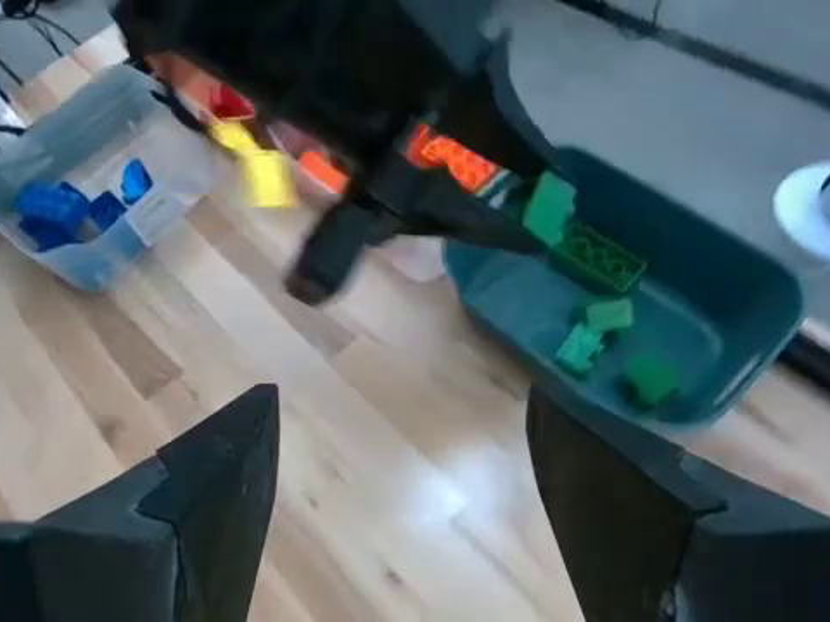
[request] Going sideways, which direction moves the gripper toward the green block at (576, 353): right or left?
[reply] Right.
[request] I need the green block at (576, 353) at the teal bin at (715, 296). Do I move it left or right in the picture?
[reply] Right.
